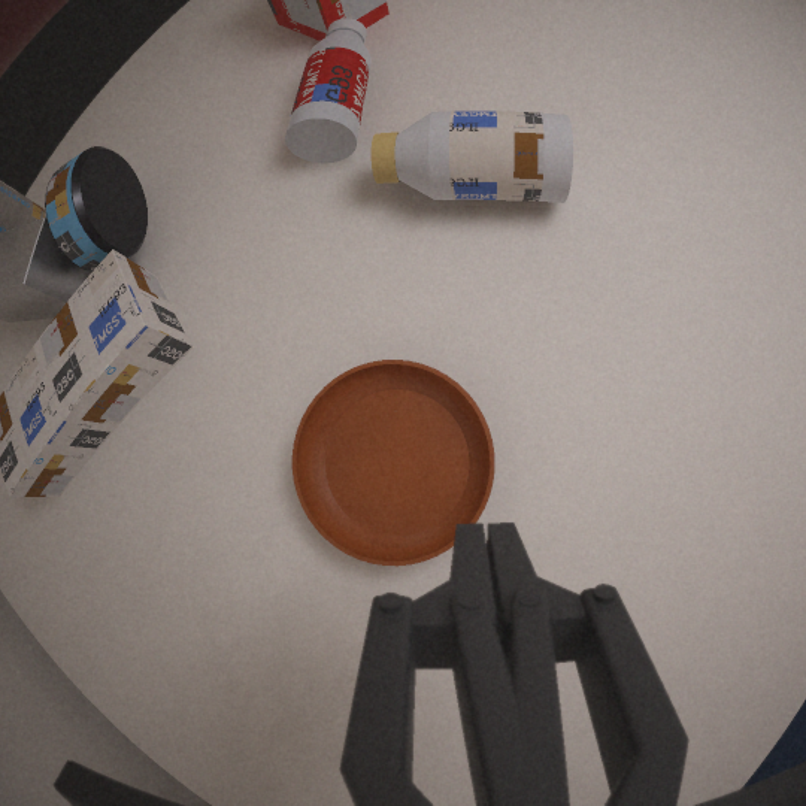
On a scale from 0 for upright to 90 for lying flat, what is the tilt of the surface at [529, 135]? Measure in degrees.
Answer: 79
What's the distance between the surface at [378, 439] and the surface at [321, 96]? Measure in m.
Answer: 0.205
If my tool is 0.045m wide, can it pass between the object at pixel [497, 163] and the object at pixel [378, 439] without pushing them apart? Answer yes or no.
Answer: yes
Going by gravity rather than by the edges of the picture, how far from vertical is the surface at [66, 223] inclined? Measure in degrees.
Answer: 46
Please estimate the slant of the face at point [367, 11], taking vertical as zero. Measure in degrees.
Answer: 0
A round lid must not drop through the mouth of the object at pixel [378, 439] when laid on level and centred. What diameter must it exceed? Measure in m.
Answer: 0.096
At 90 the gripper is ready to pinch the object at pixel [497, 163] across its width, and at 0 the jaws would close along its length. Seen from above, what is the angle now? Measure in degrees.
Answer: 2
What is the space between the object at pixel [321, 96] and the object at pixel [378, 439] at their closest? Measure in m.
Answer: 0.142
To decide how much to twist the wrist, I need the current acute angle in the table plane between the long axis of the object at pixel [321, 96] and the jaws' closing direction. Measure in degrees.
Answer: 88
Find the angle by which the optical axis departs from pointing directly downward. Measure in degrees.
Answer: 12
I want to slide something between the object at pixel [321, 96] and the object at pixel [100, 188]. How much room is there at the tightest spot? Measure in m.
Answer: 0.123
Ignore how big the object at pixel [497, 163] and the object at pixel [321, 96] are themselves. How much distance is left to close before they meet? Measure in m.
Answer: 0.017
